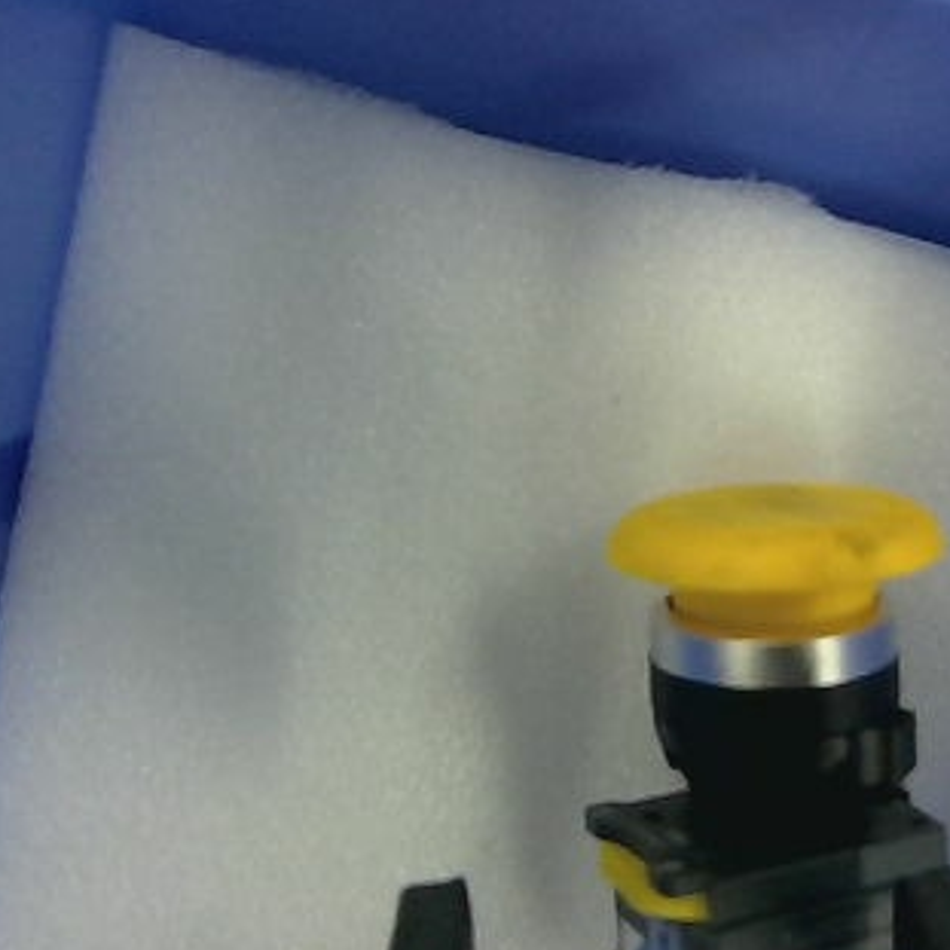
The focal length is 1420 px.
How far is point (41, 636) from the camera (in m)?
0.186
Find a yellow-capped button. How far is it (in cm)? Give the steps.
Location: (749, 557)
Edge pixels: (612, 560), (936, 560)
Span in the image = 936 − 612 = 324 px
Actual span ≈ 4.0 cm
Depth = focal length × actual span ÷ span in the image = 1420 × 4.0 ÷ 324 = 17.5 cm
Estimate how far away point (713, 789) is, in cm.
16.4
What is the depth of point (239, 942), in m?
0.195
